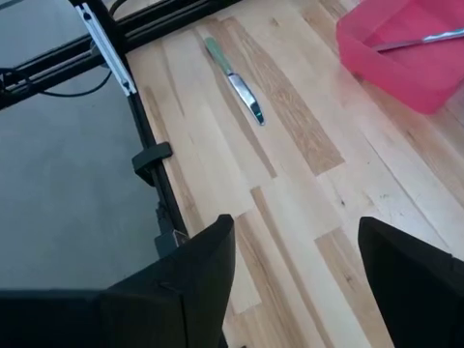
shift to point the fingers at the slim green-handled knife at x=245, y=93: left: 6 cm / up: 0 cm
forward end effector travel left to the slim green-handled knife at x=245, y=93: 43 cm
